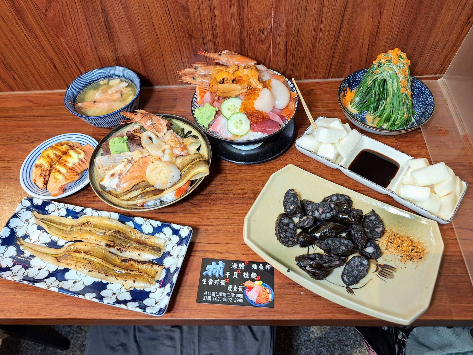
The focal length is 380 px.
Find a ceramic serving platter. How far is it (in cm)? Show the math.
Pixel: (372, 286)
Opposite edges: (253, 204), (432, 290)
Apparent span = √((432 − 253)² + (290 − 204)²) = 199 px
True span ≈ 25.2 cm
Depth = focal length × true span ÷ apparent span = 380 × 25.2 ÷ 199 = 48.1 cm
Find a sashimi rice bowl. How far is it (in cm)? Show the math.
Pixel: (240, 98)
Opposite edges: (177, 73), (290, 119)
Apparent span = √((290 − 177)² + (119 − 73)²) = 122 px
True span ≈ 18.4 cm
Depth = focal length × true span ÷ apparent span = 380 × 18.4 ÷ 122 = 57.3 cm
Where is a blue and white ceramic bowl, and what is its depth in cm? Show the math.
Pixel: (417, 103)
Opposite edges: (338, 100), (433, 109)
Apparent span = √((433 − 338)² + (109 − 100)²) = 95 px
True span ≈ 15.1 cm
Depth = focal length × true span ÷ apparent span = 380 × 15.1 ÷ 95 = 60.4 cm
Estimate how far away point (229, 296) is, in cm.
47.5
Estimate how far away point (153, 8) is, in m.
0.577
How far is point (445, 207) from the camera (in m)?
0.501
